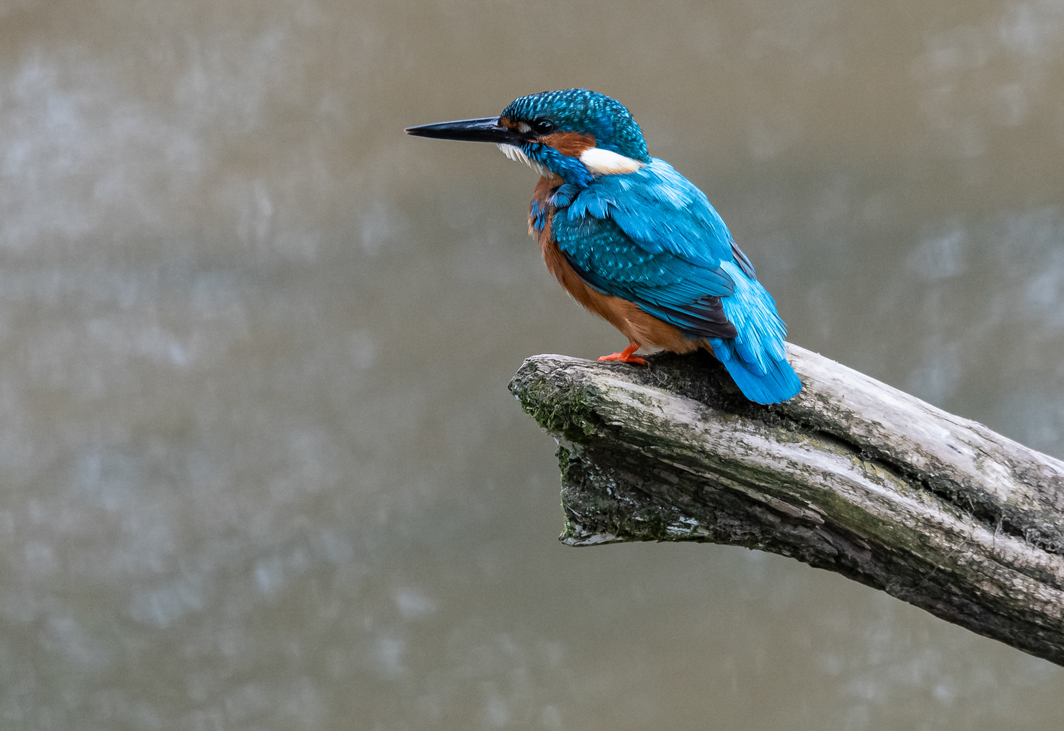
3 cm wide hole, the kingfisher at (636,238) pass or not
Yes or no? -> no
